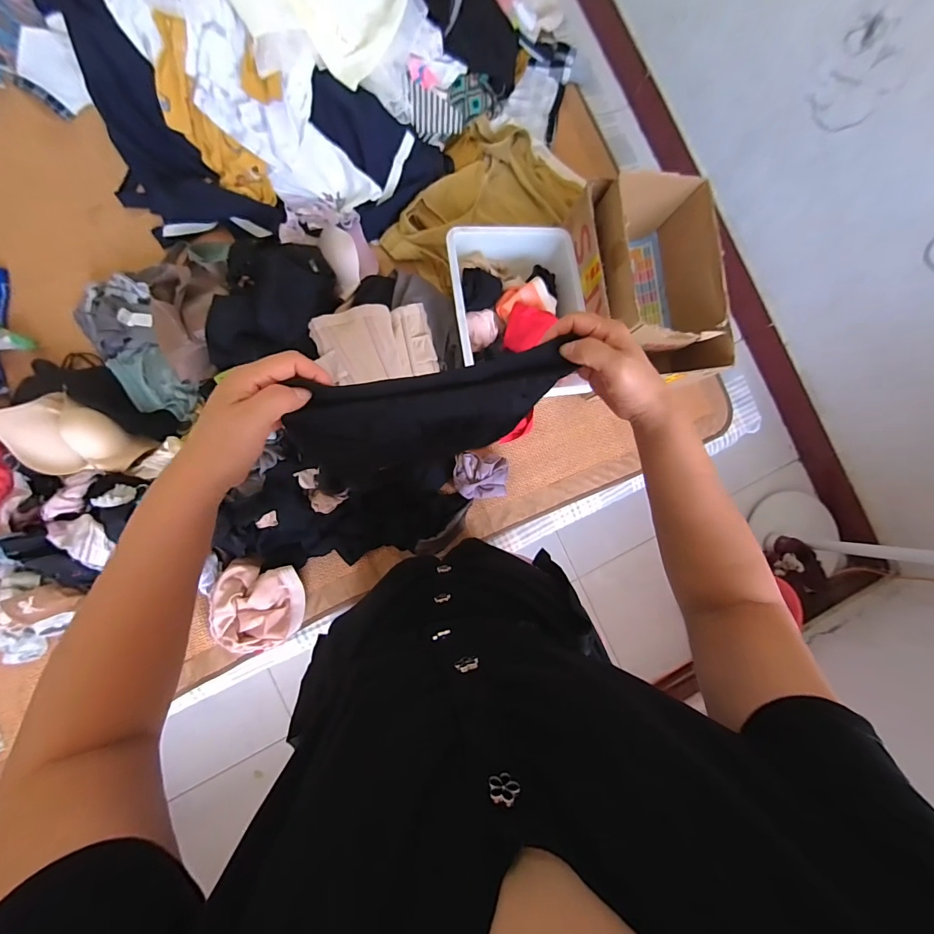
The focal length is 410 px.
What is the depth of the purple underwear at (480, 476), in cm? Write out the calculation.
Endpoints: (452, 476), (508, 476)
Actual size ≈ 12.1 cm
Size in the image = 508 − 452 = 56 px
Depth = focal length × actual size ÷ size in the image = 410 × 12.1 ÷ 56 = 88.6 cm
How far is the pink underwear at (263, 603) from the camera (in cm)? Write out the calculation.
Endpoints: (208, 609), (305, 609)
Actual size ≈ 18.8 cm
Size in the image = 305 − 208 = 97 px
Depth = focal length × actual size ÷ size in the image = 410 × 18.8 ÷ 97 = 79.5 cm
